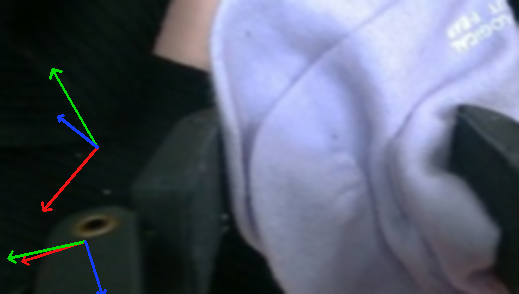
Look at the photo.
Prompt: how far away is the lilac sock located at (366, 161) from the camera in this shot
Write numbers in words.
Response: Nine centimetres.

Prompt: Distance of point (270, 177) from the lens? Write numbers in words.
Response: Nine centimetres.

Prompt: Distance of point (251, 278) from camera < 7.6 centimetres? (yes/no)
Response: No.

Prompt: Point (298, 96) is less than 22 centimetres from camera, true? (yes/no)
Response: Yes.

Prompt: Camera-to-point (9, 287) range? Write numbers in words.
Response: Ten centimetres.

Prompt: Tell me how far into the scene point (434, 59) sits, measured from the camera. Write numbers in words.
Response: Nine centimetres.

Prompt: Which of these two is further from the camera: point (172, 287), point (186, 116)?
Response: Point (186, 116).

